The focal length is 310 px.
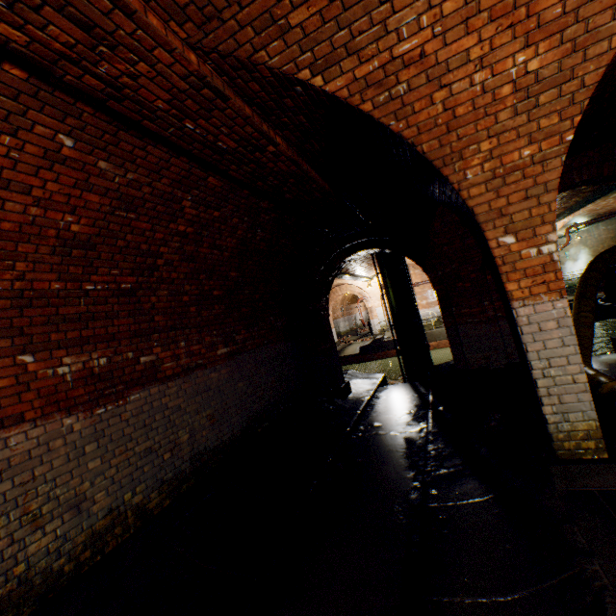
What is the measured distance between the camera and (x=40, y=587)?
285cm

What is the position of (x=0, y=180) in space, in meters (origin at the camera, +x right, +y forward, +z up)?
(-2.56, 2.57, 1.06)

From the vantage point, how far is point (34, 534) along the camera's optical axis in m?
2.90

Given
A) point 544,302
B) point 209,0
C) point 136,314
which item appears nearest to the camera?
point 209,0

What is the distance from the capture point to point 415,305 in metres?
11.8

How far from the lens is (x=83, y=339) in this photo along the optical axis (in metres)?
3.61

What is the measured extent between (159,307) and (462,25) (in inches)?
181

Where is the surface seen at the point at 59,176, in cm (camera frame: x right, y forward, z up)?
(-232, 287, 122)

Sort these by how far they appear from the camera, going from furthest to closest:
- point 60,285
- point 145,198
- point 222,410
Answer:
1. point 222,410
2. point 145,198
3. point 60,285

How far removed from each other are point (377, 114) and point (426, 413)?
20.5 ft

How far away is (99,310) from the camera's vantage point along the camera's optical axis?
378cm

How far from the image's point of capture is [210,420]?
520cm

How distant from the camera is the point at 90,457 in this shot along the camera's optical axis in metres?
3.47

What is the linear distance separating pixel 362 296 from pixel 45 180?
21.9m

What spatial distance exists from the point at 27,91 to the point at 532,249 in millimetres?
4456

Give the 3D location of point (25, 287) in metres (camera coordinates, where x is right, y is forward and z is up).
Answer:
(-2.81, 3.06, 0.21)

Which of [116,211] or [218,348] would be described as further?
[218,348]

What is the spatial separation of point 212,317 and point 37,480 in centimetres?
321

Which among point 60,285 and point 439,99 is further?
point 60,285

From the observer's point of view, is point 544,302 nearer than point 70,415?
Yes

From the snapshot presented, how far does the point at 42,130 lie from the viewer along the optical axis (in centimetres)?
252

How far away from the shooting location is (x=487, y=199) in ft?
10.0

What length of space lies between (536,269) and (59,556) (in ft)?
18.0
